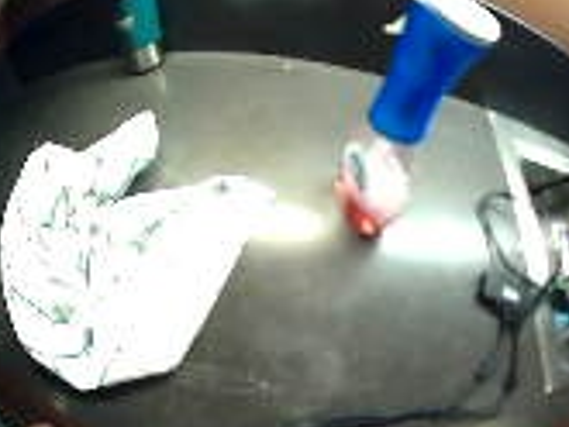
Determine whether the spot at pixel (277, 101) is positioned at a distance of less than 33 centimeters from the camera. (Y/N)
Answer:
N
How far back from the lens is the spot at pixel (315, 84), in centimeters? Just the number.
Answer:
46
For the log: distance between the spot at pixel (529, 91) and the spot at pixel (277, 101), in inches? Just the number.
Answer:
20
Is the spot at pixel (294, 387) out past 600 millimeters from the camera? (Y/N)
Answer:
N
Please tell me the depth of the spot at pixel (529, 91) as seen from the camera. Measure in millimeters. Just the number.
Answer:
391
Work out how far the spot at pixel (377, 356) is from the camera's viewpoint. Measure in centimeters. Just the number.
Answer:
26
